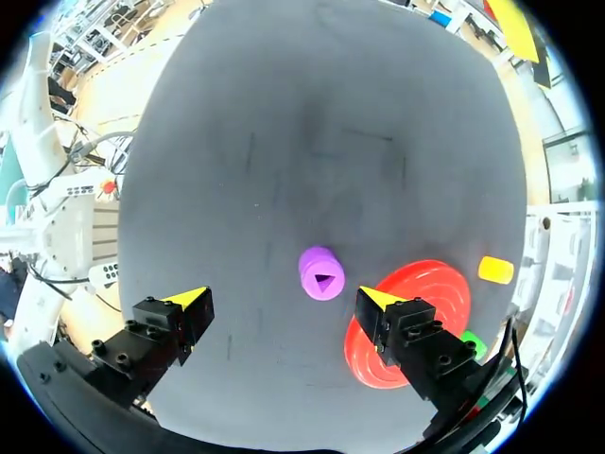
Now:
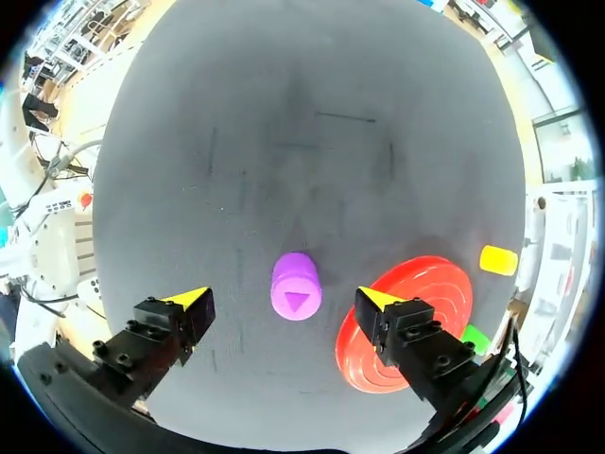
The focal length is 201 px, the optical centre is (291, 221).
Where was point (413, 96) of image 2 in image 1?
[425, 114]
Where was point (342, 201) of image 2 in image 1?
[360, 206]
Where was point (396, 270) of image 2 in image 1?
[403, 269]
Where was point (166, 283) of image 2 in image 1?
[194, 274]
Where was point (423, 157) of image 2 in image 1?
[432, 171]
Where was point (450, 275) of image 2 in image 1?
[450, 278]
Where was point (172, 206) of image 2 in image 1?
[205, 201]
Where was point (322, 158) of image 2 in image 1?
[345, 167]
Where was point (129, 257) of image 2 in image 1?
[156, 246]
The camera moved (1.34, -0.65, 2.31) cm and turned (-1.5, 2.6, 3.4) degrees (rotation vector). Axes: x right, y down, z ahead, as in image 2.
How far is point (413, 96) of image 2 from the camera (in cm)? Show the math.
Same point in image 1: (425, 114)
Lens distortion: too large to triangulate
Depth by eye ≈ 14.6 cm
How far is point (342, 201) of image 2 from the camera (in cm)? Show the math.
Same point in image 1: (360, 206)
Lens distortion: small
Corrected for the turn = (360, 206) rotated by (1.5, -2.6, -3.4) degrees = (349, 197)
Parallax in x = 349 - 342 = 7 px, too small to triangulate
Depth by eye ≈ 15.7 cm
